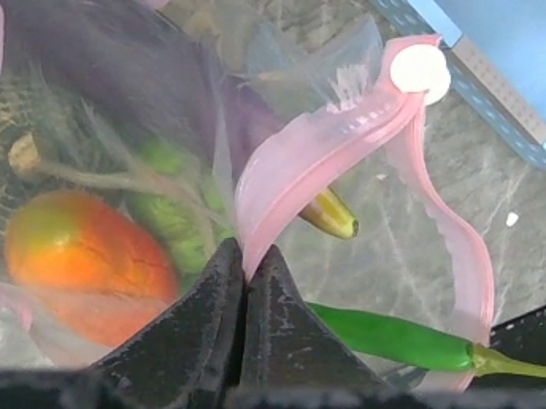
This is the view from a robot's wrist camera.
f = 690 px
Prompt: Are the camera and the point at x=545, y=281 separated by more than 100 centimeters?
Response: No.

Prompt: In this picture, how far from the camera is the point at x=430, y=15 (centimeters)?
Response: 34 centimeters.

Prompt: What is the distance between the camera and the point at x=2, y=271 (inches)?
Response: 9 inches.

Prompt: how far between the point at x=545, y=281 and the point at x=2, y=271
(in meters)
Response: 0.39 meters.

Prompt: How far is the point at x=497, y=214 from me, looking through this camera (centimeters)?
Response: 47 centimeters.

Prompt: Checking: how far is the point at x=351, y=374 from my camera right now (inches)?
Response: 3 inches.

